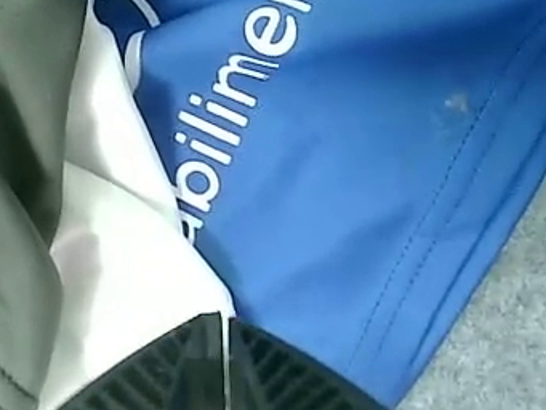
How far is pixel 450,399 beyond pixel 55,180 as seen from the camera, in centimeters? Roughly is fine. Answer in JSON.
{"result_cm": 3}
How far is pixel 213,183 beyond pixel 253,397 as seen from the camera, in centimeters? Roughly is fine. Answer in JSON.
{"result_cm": 10}
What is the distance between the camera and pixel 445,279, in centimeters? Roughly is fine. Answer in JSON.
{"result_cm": 21}
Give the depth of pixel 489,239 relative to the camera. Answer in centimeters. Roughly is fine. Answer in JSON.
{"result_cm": 20}
